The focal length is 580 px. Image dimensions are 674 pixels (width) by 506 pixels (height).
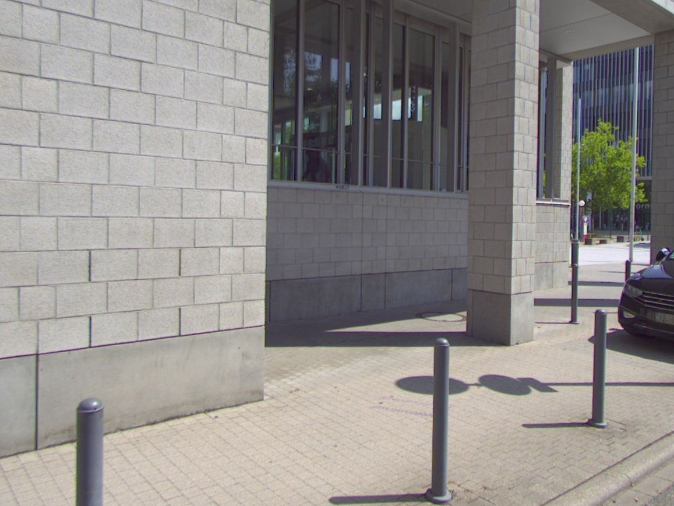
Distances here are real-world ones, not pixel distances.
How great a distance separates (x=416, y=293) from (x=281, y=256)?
2703 millimetres

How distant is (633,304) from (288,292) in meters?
4.30

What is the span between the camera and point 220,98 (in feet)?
13.7

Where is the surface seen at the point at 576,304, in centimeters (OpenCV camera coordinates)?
(407, 84, 978)

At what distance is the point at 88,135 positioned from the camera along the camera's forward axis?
3646 mm

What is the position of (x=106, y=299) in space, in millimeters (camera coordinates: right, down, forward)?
(-1475, 288, 3773)

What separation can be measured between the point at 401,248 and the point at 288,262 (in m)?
2.19

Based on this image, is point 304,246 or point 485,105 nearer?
point 485,105

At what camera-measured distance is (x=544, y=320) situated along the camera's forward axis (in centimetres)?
814

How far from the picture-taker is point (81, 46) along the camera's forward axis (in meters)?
3.58

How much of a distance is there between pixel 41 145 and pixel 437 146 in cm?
771

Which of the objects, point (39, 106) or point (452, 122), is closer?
point (39, 106)

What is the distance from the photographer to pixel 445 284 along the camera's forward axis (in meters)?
9.82

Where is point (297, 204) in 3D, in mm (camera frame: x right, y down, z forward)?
(-520, -640, 7838)

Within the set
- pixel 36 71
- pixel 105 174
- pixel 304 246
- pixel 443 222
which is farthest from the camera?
pixel 443 222

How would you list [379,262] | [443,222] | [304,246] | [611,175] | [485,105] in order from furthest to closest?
[611,175], [443,222], [379,262], [304,246], [485,105]

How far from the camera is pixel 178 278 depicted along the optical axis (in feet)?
13.3

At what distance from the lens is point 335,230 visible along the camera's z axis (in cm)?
830

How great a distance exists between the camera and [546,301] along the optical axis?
392 inches

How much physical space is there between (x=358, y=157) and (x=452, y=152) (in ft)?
7.31

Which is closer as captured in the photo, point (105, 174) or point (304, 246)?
point (105, 174)

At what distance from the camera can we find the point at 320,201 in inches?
317

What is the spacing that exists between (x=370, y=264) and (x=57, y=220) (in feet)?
18.4
